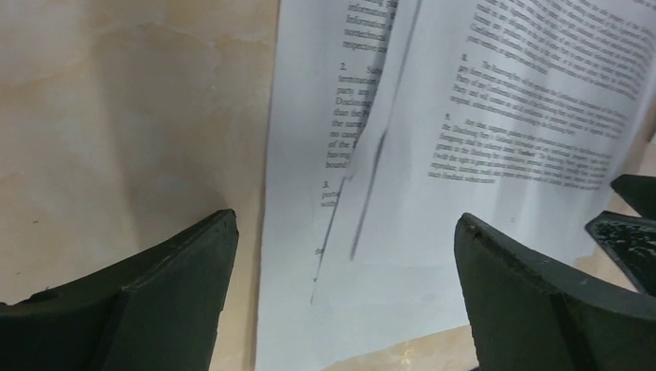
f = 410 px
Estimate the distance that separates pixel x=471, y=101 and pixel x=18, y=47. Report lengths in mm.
Around 172mm
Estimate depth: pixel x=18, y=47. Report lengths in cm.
Around 11.2cm
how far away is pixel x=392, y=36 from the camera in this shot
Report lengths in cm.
Around 16.1cm
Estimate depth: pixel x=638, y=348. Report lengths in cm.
Around 5.5cm
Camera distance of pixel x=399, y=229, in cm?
Around 19.7cm
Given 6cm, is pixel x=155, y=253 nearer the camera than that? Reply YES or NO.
NO
